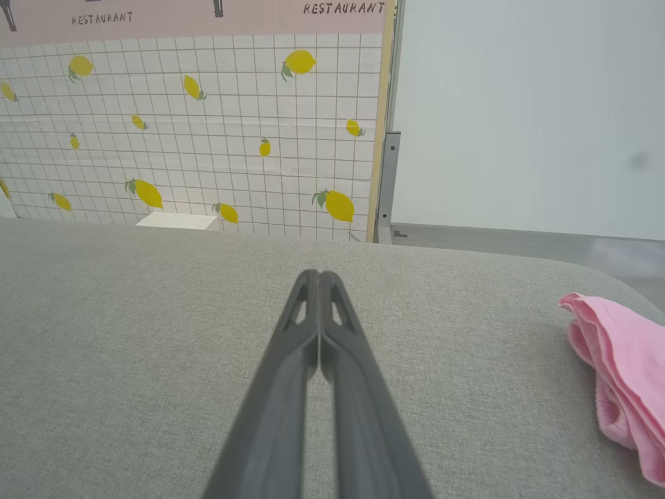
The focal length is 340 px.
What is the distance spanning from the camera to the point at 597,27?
79.3 centimetres

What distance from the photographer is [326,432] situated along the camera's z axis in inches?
8.91

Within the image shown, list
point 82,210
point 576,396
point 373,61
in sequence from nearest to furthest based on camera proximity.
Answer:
point 576,396 < point 373,61 < point 82,210

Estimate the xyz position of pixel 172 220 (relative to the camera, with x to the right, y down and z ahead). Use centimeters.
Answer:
(-47.2, -8.7, 98.9)

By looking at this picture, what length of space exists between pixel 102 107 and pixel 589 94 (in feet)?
4.119

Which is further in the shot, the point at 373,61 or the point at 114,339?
the point at 373,61

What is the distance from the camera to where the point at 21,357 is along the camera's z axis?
10.31 inches

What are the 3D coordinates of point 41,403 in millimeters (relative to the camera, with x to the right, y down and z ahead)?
(-212, 113, 231)

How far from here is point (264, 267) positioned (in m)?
0.394

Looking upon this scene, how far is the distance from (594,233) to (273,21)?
1.050 m

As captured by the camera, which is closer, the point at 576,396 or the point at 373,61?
the point at 576,396

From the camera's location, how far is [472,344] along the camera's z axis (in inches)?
11.86

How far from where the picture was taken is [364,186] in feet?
2.981

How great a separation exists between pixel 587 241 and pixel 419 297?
0.977 meters

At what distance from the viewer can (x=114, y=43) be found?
80.2cm

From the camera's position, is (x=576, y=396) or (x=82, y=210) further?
(x=82, y=210)

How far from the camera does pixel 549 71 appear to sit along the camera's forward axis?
85.0 cm

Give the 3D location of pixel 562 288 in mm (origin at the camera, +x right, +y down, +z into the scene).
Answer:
(253, 43, 393)

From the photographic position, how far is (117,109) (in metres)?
0.886

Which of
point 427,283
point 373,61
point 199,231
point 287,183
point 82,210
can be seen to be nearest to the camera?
point 427,283

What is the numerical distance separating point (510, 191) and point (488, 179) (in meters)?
0.075

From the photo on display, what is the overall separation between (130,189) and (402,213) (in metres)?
0.845

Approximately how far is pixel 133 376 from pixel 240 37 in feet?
2.570
